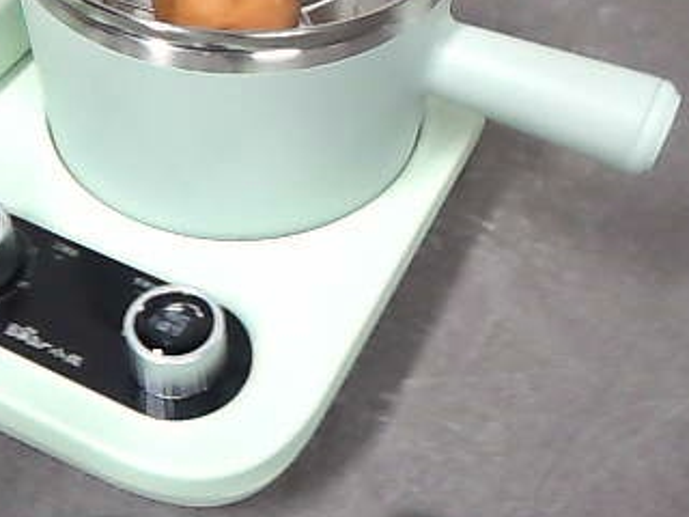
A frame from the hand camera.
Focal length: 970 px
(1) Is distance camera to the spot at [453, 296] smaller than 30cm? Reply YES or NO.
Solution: NO
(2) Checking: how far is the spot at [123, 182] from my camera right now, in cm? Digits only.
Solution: 35.5
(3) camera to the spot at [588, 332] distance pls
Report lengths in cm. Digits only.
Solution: 42.7
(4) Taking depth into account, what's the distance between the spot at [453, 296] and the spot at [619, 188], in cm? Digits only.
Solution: 11.1
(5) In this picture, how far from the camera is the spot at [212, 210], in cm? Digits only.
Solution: 35.4
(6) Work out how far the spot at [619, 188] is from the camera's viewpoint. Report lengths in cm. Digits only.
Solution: 48.5
